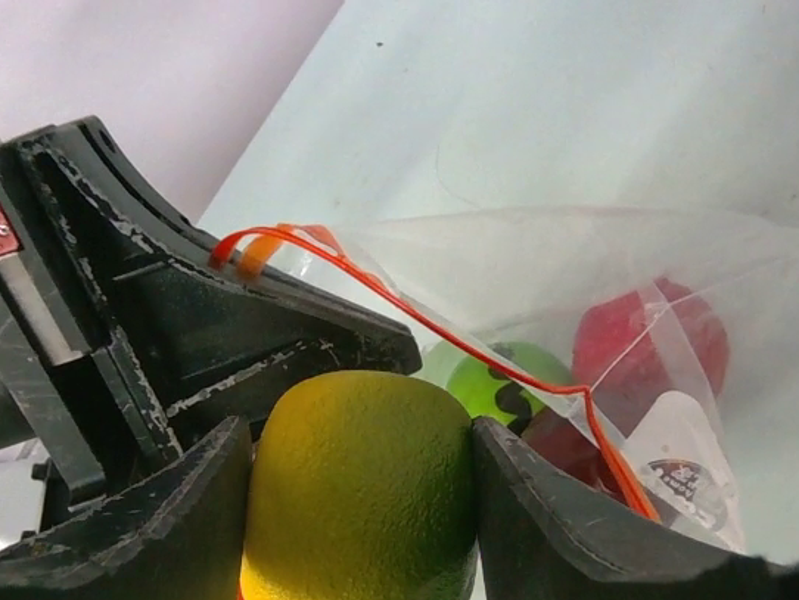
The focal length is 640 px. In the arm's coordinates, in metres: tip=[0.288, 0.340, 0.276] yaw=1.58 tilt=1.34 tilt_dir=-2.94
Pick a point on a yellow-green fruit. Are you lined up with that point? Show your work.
Yellow-green fruit: at (363, 515)
Spot straight below the gripper: (362, 429)
Offset right in the picture ≈ 0.011 m
Offset up in the picture ≈ -0.022 m
Picture right, in the arm's axes = (cos(yaw), sin(yaw)) = (cos(1.58), sin(1.58)) = (-0.009, 1.000)
Picture up, in the arm's axes = (-sin(yaw), cos(yaw)) = (-1.000, -0.009)
Move = offset right * picture right + offset up * picture up = 0.011 * (-0.009, 1.000) + (-0.022) * (-1.000, -0.009) = (0.022, 0.011) m
Goal = tip + move = (0.288, 0.340) + (0.022, 0.011) = (0.310, 0.351) m
Length of the move = sqrt(0.022^2 + 0.011^2) = 0.025 m
Lined up (within 0.02 m)? 0.025 >= 0.02, so no
